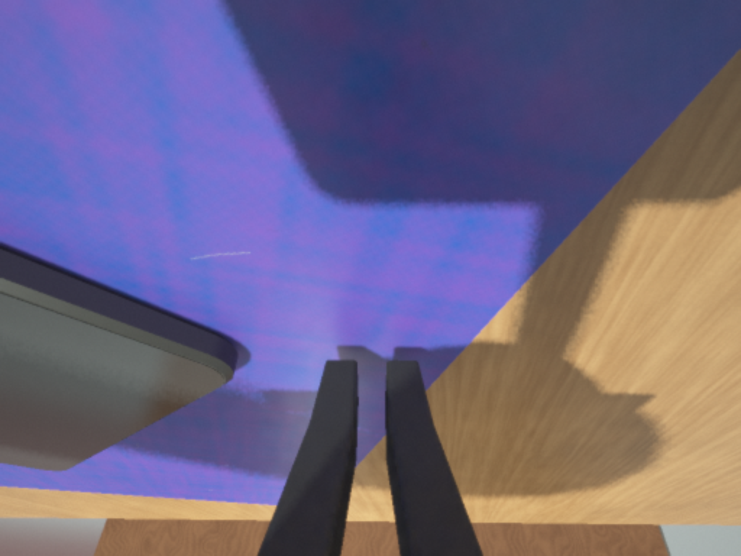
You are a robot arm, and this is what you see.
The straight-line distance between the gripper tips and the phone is 65 millimetres.
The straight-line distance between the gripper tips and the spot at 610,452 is 131 millimetres.
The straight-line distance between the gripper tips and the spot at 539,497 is 211 millimetres.
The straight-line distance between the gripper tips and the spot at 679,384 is 89 millimetres.
